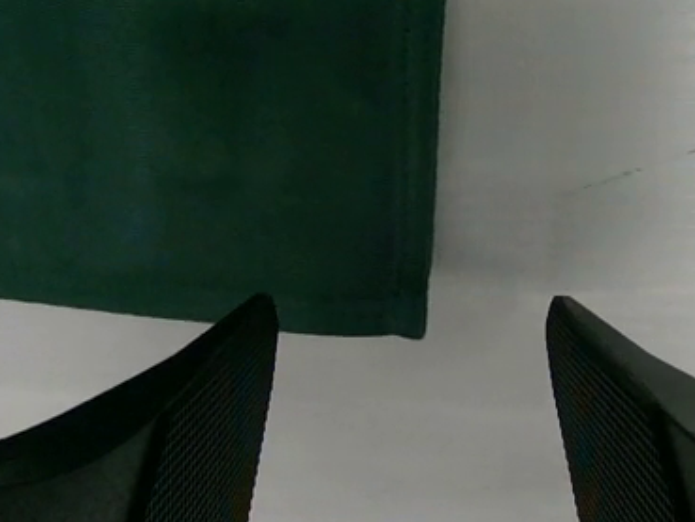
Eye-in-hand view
The camera depth at the spot at pixel (594, 274) is 15.0 centimeters.
From where the picture was taken, the spot at pixel (366, 10) is about 12.4 centimeters away.
Looking through the camera, the spot at pixel (249, 262) is about 16.5 centimeters away.
Between the spot at pixel (63, 481) and the spot at pixel (669, 129), the one that lies farther from the camera is the spot at pixel (669, 129).
